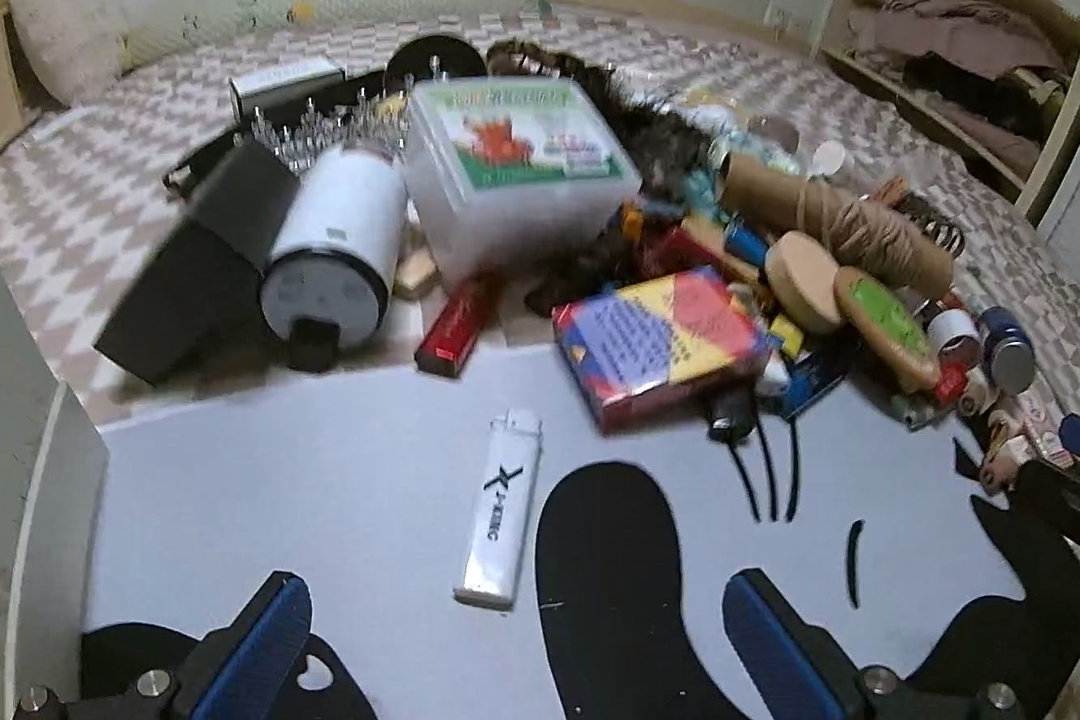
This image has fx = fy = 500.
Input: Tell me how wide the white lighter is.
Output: 1.9 centimeters
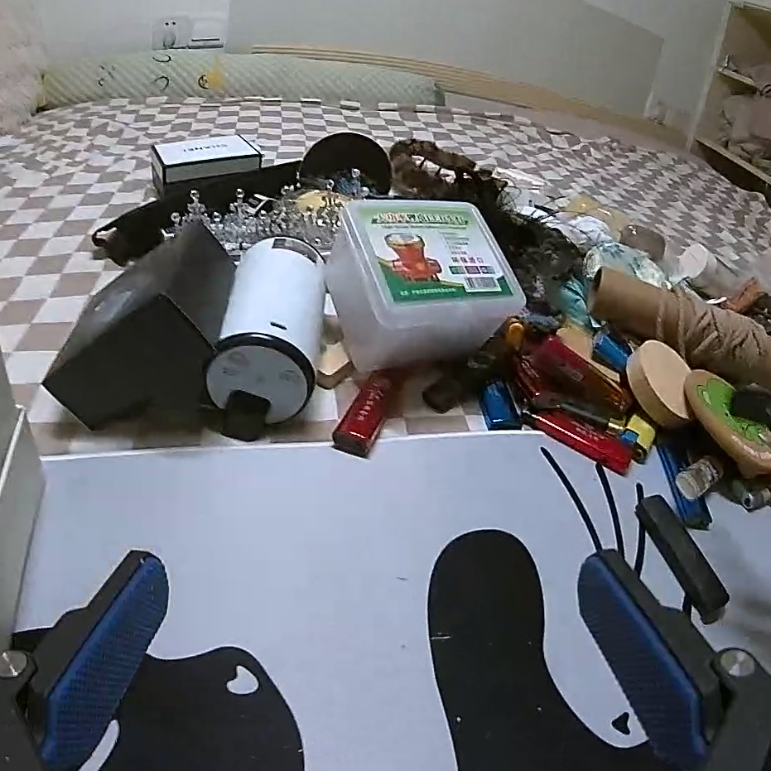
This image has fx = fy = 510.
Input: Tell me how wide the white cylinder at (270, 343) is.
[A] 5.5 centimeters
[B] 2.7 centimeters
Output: A
